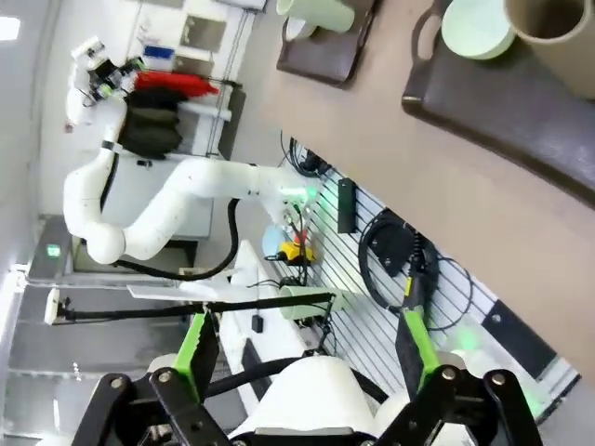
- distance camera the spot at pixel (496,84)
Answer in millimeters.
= 376
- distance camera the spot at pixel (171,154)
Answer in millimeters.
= 4106
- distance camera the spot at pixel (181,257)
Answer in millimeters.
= 5373
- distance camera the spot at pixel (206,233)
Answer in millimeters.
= 4658
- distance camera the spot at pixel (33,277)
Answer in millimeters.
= 2932
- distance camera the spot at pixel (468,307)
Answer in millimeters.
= 566
